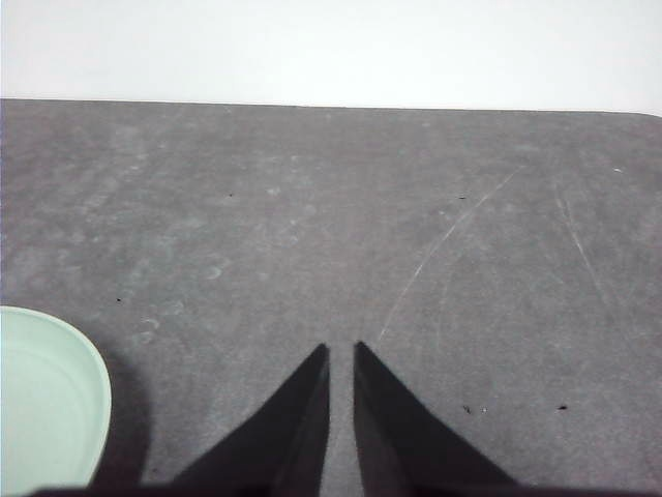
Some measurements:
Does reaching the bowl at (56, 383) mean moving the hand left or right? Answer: Left.
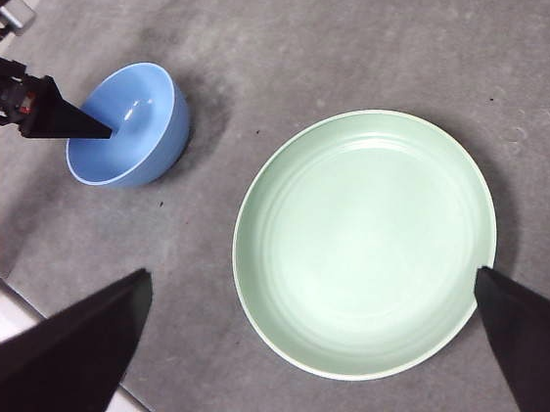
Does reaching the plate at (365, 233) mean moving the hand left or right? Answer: Right.
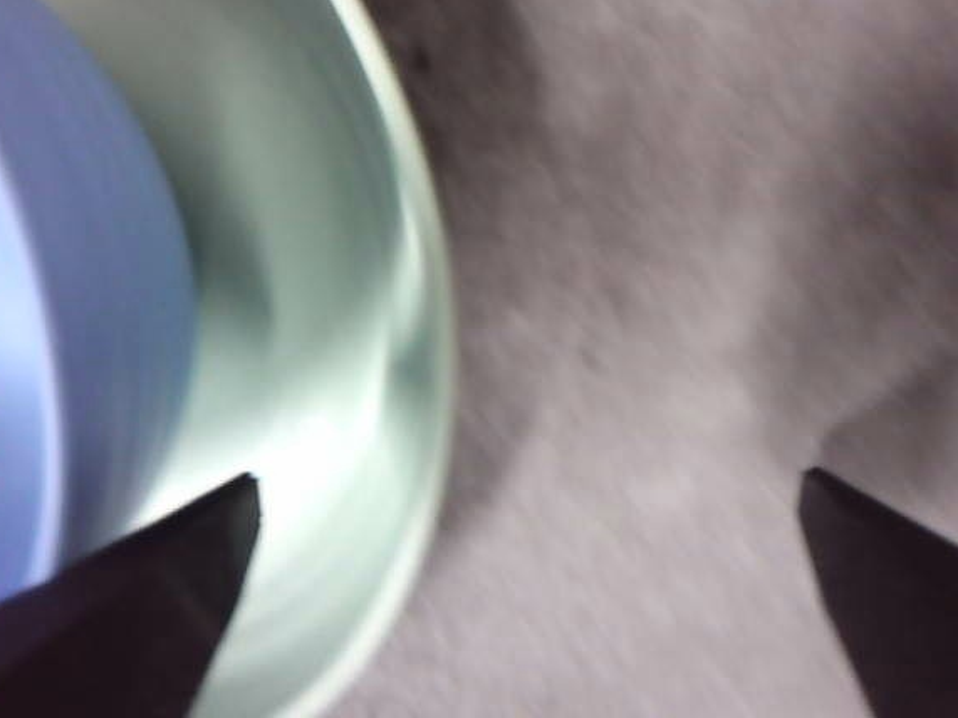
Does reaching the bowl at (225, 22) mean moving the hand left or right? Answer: Left.
